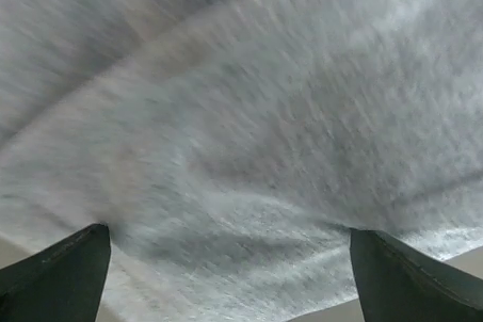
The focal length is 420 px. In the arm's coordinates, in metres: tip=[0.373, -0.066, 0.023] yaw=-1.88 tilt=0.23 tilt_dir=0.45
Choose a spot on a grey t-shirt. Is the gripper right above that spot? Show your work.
Grey t-shirt: at (235, 94)
Where the gripper would land: (230, 223)
Offset right in the image ≈ 0.001 m
Offset up in the image ≈ 0.052 m
Image right, in the arm's axes = (cos(yaw), sin(yaw)) = (cos(-1.88), sin(-1.88)) = (-0.304, -0.953)
Image up, in the arm's axes = (-sin(yaw), cos(yaw)) = (0.953, -0.304)
Move = offset right × image right + offset up × image up = 0.001 × (-0.304, -0.953) + 0.052 × (0.953, -0.304) = (0.049, -0.017) m
Goal = tip + move = (0.373, -0.066) + (0.049, -0.017) = (0.422, -0.083) m
Length of the move = √(0.049² + (-0.017)²) = 0.052 m
Lined up (within 0.02 m)? 0.052 ≥ 0.02, so no
